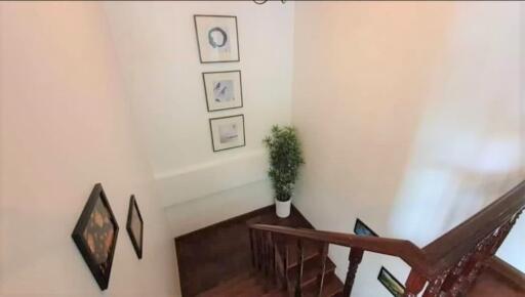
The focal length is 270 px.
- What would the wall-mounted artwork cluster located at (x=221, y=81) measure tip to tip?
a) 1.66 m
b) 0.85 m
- a)
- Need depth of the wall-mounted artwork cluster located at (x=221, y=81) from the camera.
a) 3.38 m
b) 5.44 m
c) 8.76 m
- a)
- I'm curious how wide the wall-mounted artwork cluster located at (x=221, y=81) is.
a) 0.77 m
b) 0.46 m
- b)
